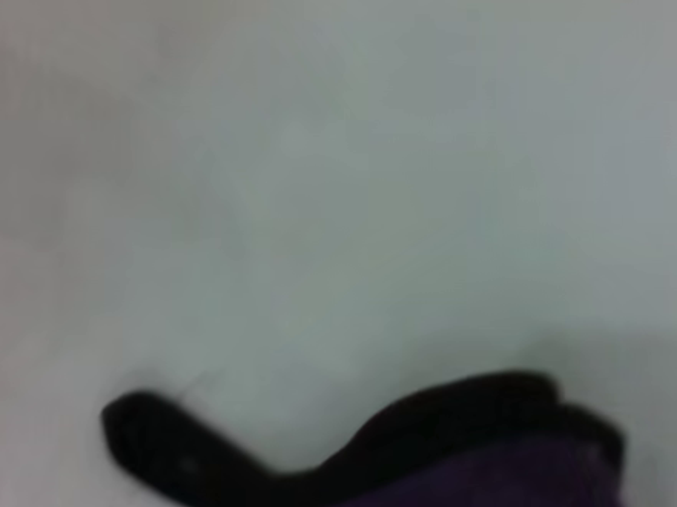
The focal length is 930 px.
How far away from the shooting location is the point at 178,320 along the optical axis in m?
0.223

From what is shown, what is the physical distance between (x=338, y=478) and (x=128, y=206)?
84mm

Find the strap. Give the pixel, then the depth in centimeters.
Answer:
[175, 453], 21.0 centimeters

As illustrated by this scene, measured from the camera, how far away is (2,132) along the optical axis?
0.775 ft

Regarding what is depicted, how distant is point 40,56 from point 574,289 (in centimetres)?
14.9

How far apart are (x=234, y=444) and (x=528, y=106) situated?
0.396ft

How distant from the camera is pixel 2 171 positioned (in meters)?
0.232

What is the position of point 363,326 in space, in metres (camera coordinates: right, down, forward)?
(0.006, 0.018, 0.227)

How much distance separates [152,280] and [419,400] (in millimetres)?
70

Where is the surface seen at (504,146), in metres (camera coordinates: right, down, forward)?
(0.044, -0.029, 0.249)

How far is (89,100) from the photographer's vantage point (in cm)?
24.2

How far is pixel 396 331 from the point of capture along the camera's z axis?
22.8 centimetres

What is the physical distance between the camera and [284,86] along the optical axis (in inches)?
9.82

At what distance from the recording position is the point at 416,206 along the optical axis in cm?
24.0

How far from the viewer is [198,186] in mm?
236
